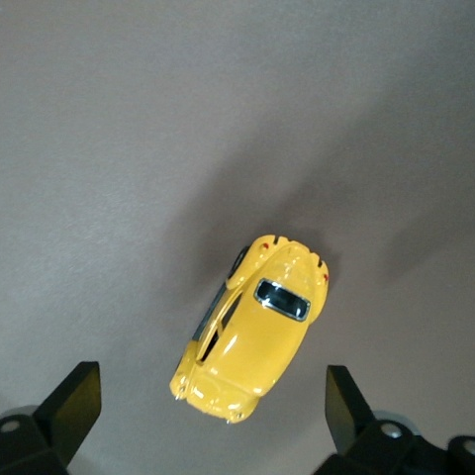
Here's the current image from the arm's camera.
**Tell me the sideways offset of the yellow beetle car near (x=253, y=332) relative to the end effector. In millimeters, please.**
That's 18 millimeters right.

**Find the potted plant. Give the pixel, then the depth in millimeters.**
I can't answer that: there isn't a potted plant in the photo.

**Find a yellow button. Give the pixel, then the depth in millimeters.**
I can't answer that: there isn't a yellow button in the photo.

